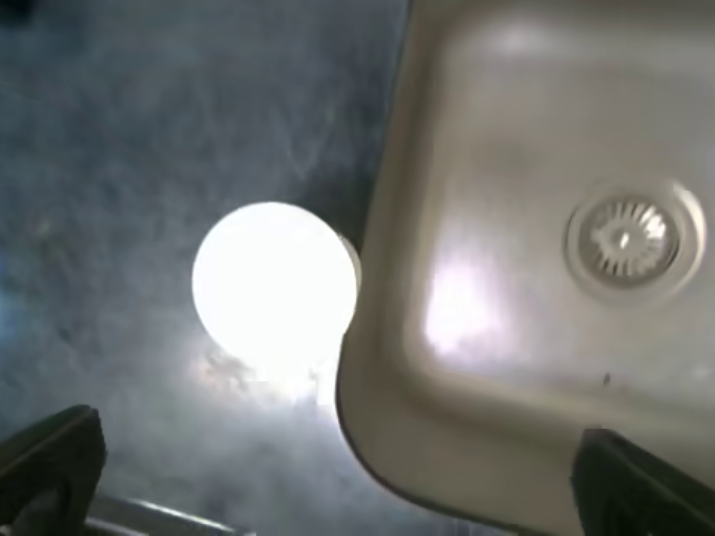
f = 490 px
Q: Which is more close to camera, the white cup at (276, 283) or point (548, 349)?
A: The white cup at (276, 283)
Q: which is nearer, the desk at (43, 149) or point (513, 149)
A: The desk at (43, 149)
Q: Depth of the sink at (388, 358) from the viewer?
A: 46.0 centimetres
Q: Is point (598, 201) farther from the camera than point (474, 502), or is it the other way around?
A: Point (598, 201)
